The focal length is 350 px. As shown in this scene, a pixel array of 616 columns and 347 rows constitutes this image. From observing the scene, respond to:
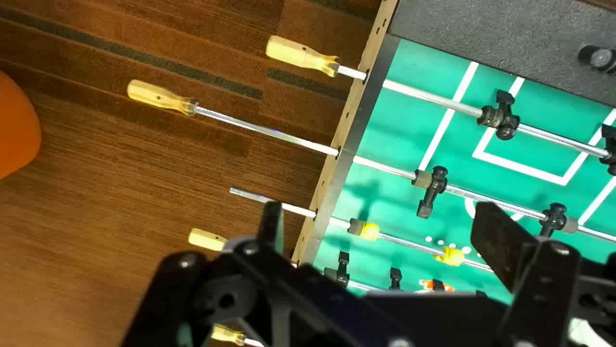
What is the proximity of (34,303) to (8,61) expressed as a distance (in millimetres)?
1610

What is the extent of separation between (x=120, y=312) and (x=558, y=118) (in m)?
2.54

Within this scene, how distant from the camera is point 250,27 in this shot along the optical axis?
1418 millimetres

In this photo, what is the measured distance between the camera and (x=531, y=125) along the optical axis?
0.61 metres

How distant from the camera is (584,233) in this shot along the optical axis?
27.54 inches

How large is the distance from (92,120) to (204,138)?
1.810ft

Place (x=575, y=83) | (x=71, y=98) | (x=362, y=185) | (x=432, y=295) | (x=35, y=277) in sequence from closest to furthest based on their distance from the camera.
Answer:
(x=432, y=295) < (x=575, y=83) < (x=362, y=185) < (x=71, y=98) < (x=35, y=277)

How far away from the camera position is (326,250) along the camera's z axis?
773mm

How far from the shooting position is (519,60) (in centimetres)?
51.6

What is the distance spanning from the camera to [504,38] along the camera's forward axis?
0.51 metres

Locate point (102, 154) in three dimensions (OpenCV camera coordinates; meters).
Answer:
(-1.038, -0.098, 1.763)

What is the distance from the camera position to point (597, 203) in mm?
680

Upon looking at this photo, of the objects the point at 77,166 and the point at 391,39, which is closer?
the point at 391,39

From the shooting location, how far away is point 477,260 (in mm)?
741

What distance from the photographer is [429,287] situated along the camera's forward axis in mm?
776

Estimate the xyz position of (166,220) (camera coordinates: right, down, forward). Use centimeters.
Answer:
(-77.6, 24.6, 189.7)

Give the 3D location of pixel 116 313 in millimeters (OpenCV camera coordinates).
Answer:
(-1253, 893, 2282)

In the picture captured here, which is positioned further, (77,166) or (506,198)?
(77,166)

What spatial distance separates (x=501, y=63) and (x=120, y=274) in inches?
89.56

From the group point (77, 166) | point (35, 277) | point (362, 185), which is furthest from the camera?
point (35, 277)

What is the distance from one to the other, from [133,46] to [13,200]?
1.21 m

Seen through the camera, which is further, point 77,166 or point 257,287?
point 77,166

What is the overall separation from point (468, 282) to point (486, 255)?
0.71 metres
